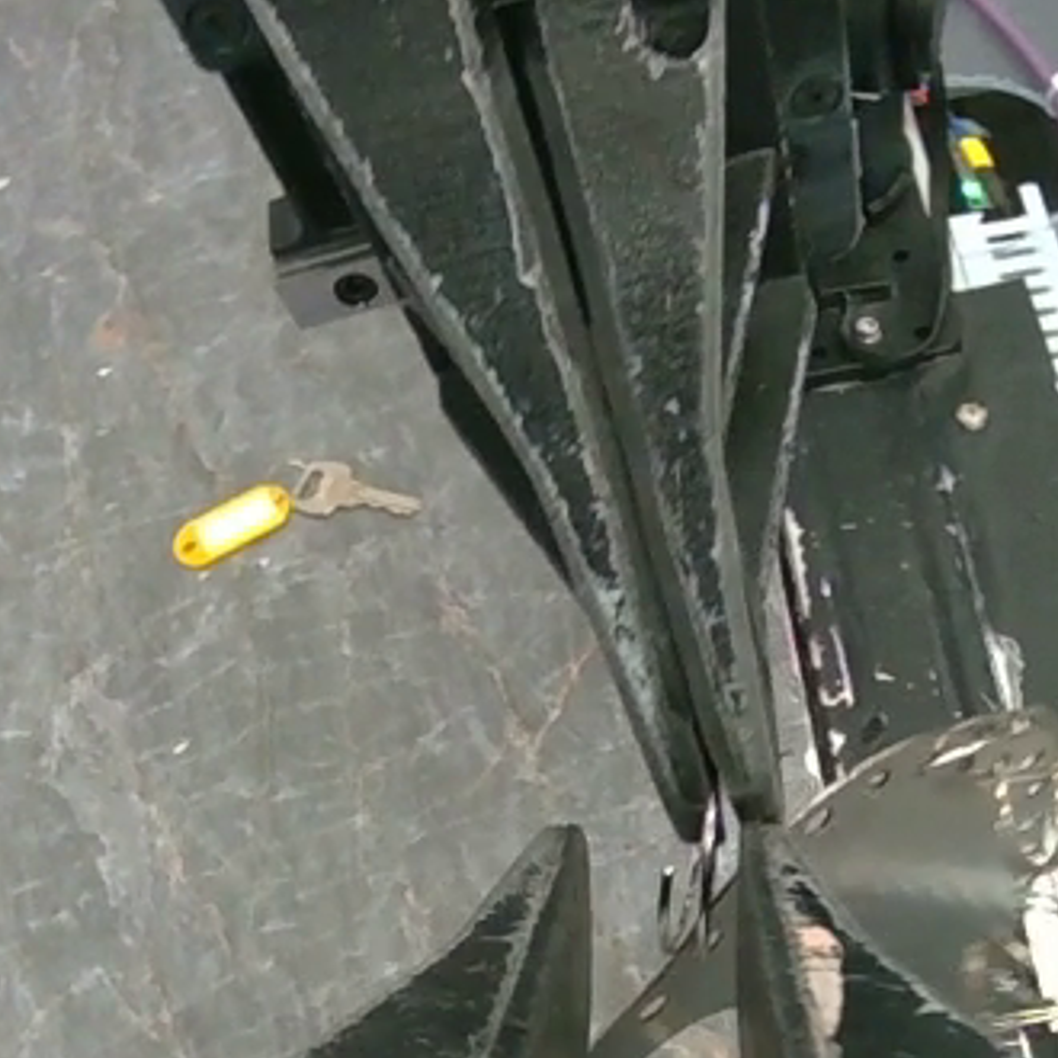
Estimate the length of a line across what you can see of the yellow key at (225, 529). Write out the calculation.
Actual span ≈ 4.8 cm
Edge pixels: (178, 553), (290, 497)
Apparent span = sqrt((290 - 178)^2 + (553 - 497)^2) = 125 px
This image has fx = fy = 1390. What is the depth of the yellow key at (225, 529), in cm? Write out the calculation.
Distance from the camera = focal length * actual span / apparent span = 1390 * 4.8 / 125 = 53.4 cm
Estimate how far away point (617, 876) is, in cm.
45.5
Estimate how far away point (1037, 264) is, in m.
0.545
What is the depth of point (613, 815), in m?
0.466
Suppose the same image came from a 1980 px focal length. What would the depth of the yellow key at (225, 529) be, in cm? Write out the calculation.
Distance from the camera = focal length * actual span / apparent span = 1980 * 4.8 / 125 = 76.0 cm
